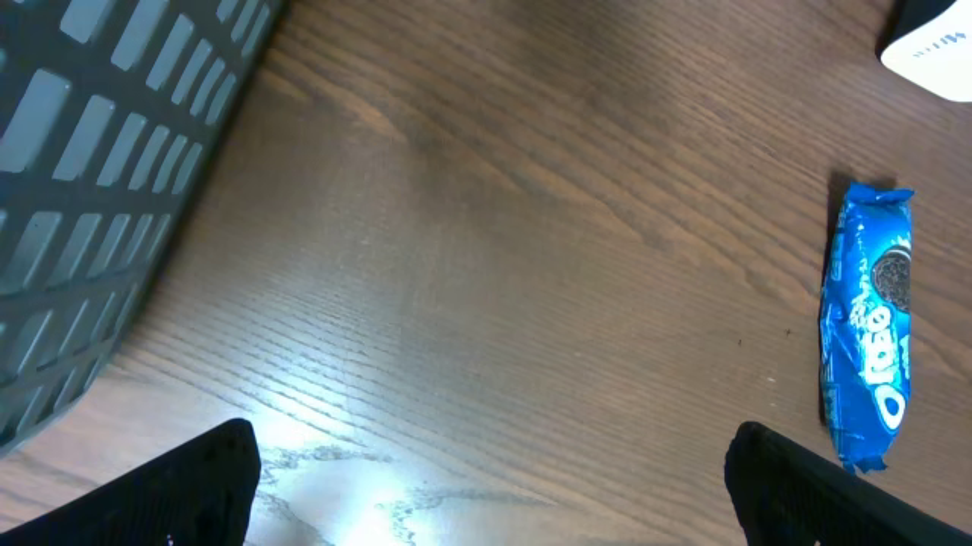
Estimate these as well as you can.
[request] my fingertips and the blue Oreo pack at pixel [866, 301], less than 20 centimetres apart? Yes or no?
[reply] No.
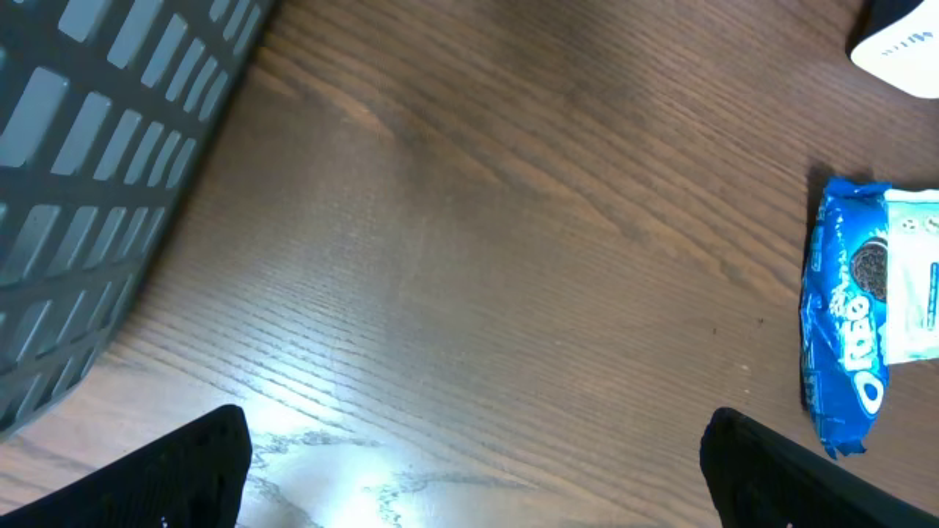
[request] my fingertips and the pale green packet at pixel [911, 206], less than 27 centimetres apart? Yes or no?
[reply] No.
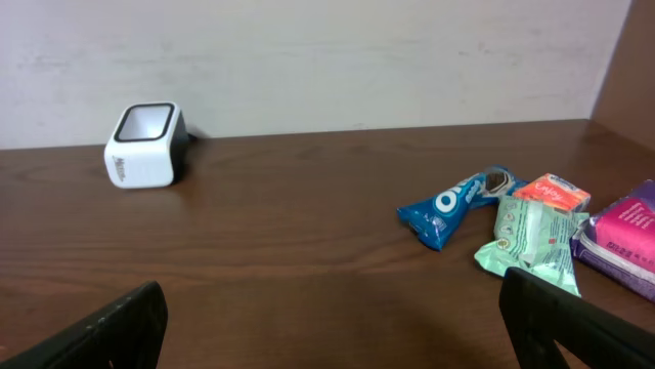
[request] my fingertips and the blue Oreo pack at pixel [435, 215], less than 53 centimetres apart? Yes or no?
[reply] Yes.
